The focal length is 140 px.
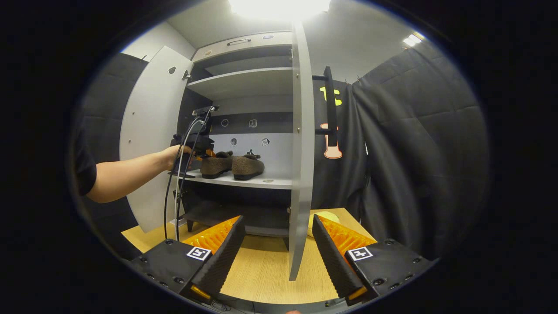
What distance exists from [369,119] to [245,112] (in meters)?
0.993

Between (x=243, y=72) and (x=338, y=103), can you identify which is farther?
(x=338, y=103)

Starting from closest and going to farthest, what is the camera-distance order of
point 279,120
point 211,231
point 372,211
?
point 211,231 < point 279,120 < point 372,211

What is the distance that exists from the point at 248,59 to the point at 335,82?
1100 mm

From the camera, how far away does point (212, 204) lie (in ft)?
1.983

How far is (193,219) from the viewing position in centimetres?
43.6

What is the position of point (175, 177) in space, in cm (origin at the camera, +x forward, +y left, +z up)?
(44.3, 42.1, -7.7)

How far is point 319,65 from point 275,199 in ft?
5.112

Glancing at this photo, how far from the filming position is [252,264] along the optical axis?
0.341 metres

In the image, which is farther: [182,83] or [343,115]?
[343,115]

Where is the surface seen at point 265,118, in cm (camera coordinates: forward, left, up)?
(69.1, 7.2, 24.4)

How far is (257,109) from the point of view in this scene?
0.692 metres

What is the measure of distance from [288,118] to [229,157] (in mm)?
363

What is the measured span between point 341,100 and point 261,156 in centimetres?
104.1

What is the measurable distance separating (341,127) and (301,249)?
3.880 ft

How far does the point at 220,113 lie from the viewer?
0.710 meters

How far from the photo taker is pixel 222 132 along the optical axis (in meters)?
0.720

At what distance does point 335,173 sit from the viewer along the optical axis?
110.5 centimetres

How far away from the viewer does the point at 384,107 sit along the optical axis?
0.758 metres

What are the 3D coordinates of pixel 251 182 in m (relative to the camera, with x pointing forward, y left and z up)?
(0.463, 0.097, -0.086)

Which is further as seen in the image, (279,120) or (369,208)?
(369,208)

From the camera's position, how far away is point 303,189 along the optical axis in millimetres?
178

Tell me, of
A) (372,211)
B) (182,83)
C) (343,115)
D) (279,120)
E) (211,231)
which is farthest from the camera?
(343,115)
